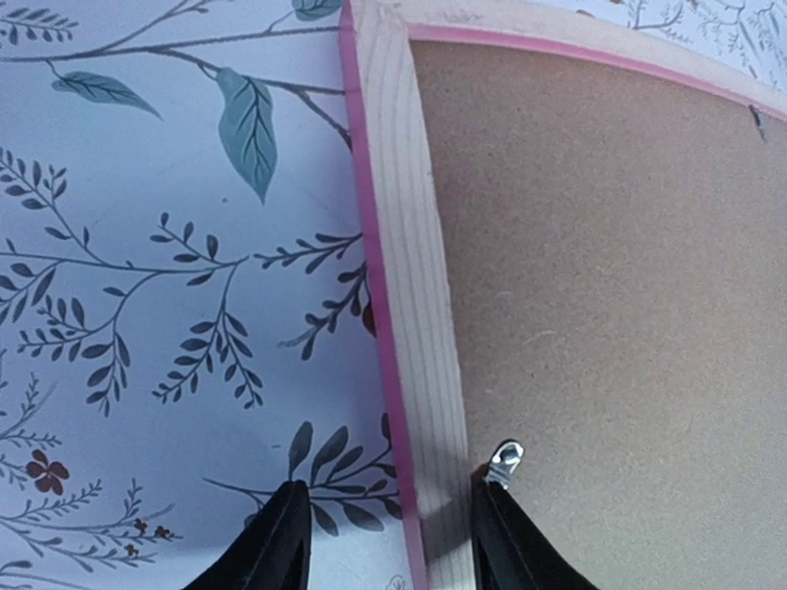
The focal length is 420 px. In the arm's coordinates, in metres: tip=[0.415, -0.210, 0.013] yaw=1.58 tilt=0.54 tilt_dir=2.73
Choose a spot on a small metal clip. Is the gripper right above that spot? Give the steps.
Small metal clip: at (509, 454)
Spot straight below the gripper: (379, 480)
Gap right in the image ≈ 0.035 m
Gap up in the image ≈ 0.007 m
Image right, in the arm's axes = (cos(yaw), sin(yaw)) = (cos(1.58), sin(1.58)) = (-0.009, 1.000)
Image up, in the arm's axes = (-sin(yaw), cos(yaw)) = (-1.000, -0.009)
Move = gap right × image right + gap up × image up = 0.035 × (-0.009, 1.000) + 0.007 × (-1.000, -0.009) = (-0.007, 0.035) m
New position = tip + move = (0.415, -0.210) + (-0.007, 0.035) = (0.408, -0.175) m
Length of the move = √((-0.007)² + 0.035²) = 0.036 m
Lined up (within 0.02 m)? 0.036 ≥ 0.02, so no
